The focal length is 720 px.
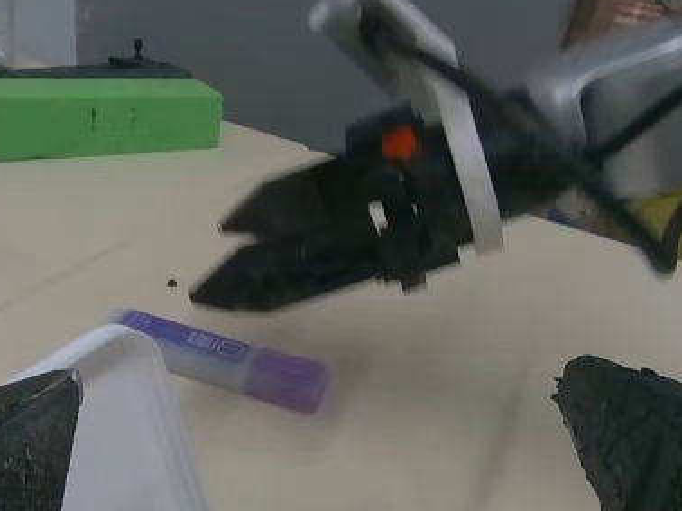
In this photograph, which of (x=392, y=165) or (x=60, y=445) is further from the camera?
(x=392, y=165)

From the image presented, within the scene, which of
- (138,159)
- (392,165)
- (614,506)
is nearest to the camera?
(614,506)

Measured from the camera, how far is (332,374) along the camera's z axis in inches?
14.45

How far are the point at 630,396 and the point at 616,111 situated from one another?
207 millimetres

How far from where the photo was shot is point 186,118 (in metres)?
0.632

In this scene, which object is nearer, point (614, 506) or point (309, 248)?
point (614, 506)

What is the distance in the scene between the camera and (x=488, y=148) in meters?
0.258

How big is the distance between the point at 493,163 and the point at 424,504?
14.4 cm

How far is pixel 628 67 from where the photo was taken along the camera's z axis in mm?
271

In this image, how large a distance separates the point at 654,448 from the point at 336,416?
266 millimetres

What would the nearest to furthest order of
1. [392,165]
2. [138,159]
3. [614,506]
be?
[614,506], [392,165], [138,159]

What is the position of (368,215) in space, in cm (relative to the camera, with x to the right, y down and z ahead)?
(1.0, -1.4, 27.0)

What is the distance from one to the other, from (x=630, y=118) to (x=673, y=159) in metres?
0.022

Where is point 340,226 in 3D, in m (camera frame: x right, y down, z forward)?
(-0.001, -0.011, 0.275)

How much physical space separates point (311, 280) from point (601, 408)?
202 mm

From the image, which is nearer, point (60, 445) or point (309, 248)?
point (60, 445)

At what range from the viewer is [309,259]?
28.4 centimetres

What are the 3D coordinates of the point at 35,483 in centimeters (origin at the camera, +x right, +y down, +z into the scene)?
(-3.6, 2.7, 7.9)

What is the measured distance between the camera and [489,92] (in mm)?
254

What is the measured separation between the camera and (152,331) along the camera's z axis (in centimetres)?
34.5

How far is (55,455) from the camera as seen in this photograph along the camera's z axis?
0.088 metres

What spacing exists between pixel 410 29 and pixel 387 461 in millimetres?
182

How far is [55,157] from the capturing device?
0.582 metres
